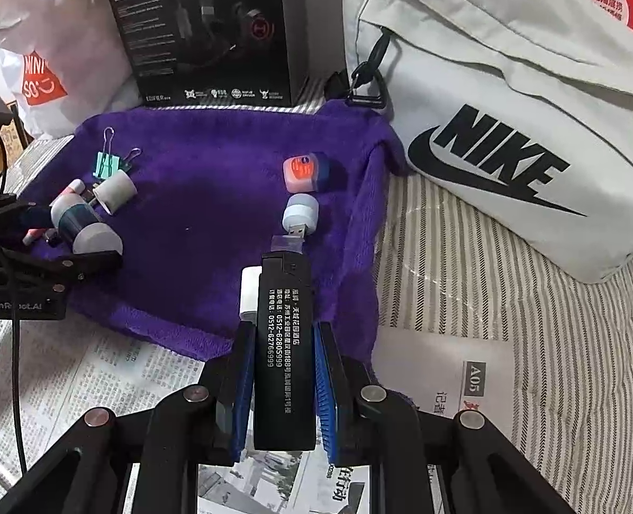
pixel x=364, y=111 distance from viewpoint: 24.8cm
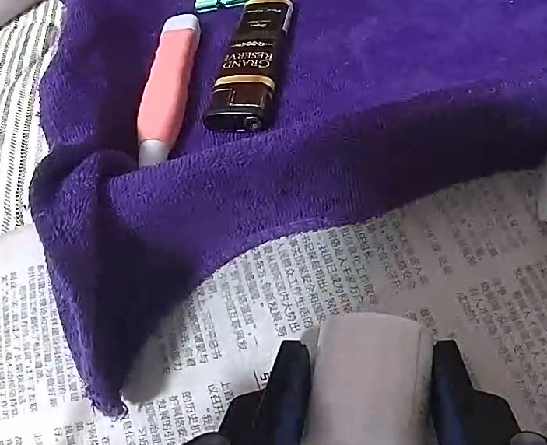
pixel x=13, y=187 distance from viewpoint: 18.5cm
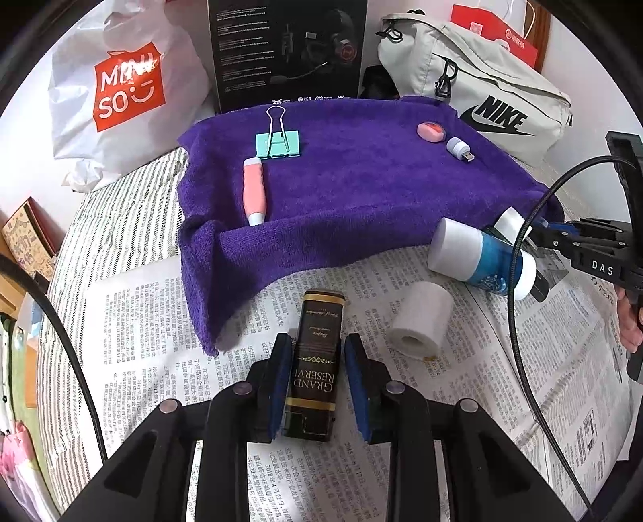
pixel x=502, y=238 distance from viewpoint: 15.9cm
